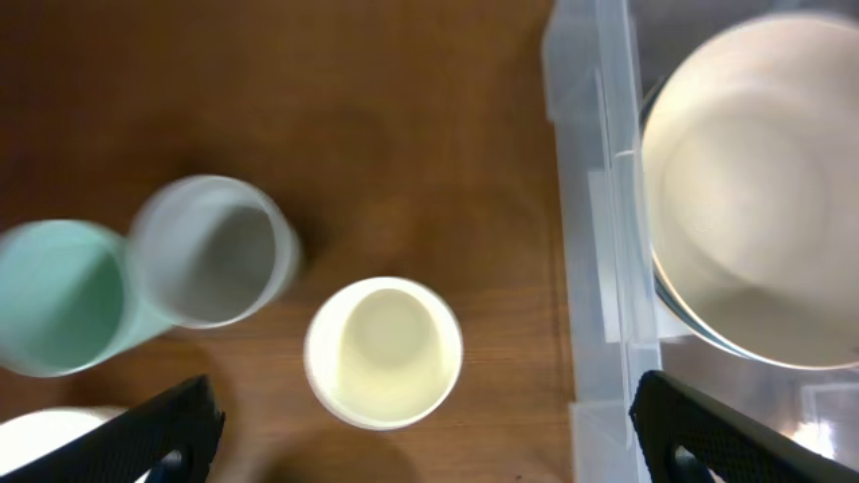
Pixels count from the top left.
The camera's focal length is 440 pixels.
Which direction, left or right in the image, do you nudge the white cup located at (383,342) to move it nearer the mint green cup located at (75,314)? left
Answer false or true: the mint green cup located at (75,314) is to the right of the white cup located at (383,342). false
